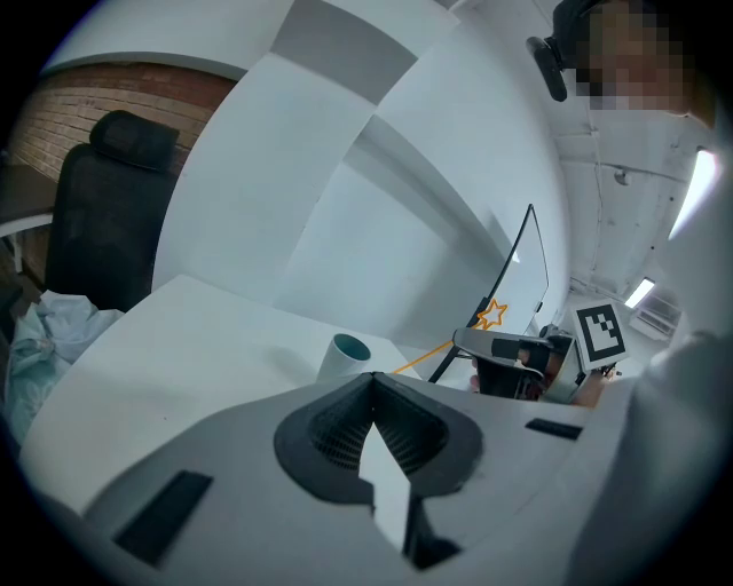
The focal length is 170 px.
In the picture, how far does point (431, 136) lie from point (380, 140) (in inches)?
7.70

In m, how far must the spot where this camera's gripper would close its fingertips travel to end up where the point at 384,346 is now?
0.584

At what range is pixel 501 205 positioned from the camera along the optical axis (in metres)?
0.774

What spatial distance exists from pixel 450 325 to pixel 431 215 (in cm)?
79.9

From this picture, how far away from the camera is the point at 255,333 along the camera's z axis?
354 millimetres

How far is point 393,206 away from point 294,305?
0.613 meters

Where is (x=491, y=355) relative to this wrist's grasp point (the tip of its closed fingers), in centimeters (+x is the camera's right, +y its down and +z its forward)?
(12.3, 1.5, 4.5)

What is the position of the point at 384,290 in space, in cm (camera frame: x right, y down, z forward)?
(7.9, -0.4, 86.0)

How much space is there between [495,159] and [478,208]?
0.336 m

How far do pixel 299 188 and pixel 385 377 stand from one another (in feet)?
1.656

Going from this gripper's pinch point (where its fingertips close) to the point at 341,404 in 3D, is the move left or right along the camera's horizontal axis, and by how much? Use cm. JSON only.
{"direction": "left", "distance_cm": 2.1}

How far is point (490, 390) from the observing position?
17.0cm

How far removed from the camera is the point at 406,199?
73.0cm

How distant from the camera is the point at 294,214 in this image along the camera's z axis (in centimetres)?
43.9

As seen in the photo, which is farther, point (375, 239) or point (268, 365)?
point (375, 239)

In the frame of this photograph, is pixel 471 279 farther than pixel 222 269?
Yes

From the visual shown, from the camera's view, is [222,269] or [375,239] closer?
[222,269]

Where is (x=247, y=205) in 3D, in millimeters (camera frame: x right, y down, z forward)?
(-323, -230, 382)

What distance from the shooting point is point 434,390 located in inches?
3.16

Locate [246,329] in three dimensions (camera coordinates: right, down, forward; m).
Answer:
(-0.281, 0.089, 0.347)

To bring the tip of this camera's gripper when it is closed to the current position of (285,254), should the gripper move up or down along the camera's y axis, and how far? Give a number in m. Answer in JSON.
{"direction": "up", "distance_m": 0.158}

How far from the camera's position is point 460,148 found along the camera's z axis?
0.571 metres

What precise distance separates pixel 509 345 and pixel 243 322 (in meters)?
0.493

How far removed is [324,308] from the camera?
77.3cm

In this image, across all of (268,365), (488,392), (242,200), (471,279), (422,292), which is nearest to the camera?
(488,392)

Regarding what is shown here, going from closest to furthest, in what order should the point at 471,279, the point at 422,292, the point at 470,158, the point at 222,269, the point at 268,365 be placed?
the point at 268,365
the point at 222,269
the point at 470,158
the point at 422,292
the point at 471,279

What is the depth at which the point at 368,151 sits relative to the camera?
0.592m
